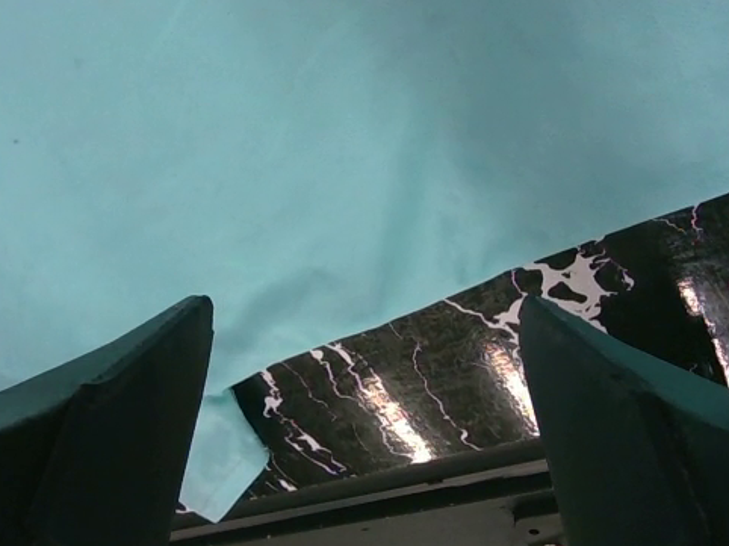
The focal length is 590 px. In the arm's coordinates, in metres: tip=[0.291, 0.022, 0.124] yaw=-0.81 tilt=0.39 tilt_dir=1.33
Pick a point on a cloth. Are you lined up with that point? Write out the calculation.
Cloth: at (315, 97)
Spot straight below the gripper: (426, 138)
Offset right in the image ≈ -0.046 m
Offset up in the image ≈ 0.015 m
Image right, in the arm's axes = (cos(yaw), sin(yaw)) = (cos(-0.81), sin(-0.81)) = (0.689, -0.724)
Image up, in the arm's axes = (-sin(yaw), cos(yaw)) = (0.724, 0.689)
Move = offset right * image right + offset up * image up = -0.046 * (0.689, -0.724) + 0.015 * (0.724, 0.689) = (-0.021, 0.044) m
Goal = tip + move = (0.291, 0.022) + (-0.021, 0.044) = (0.270, 0.066) m
Distance to move = sqrt((-0.021)^2 + 0.044^2) = 0.049 m
Lined up (within 0.02 m)? 0.049 >= 0.02, so no
